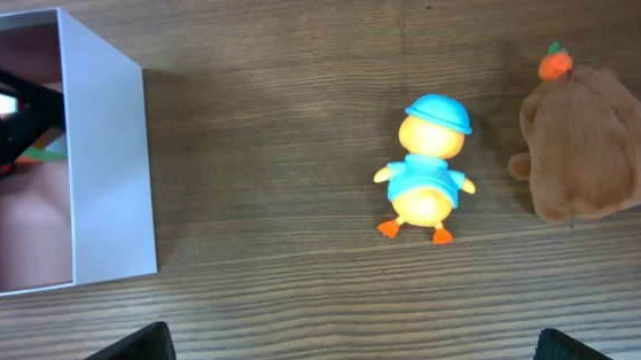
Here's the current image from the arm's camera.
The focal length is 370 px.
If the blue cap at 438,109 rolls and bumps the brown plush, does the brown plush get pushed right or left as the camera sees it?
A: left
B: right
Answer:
B
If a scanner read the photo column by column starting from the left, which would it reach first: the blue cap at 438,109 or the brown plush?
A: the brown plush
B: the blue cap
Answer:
B
